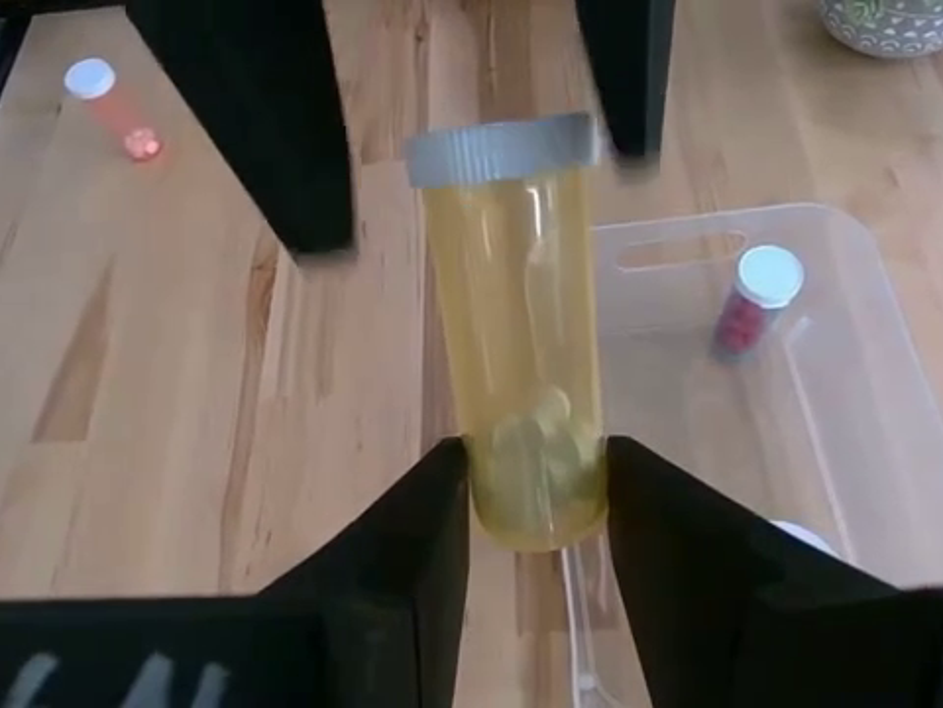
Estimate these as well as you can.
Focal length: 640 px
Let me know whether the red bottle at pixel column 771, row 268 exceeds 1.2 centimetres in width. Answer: yep
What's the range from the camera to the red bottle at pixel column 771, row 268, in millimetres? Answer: 267 millimetres
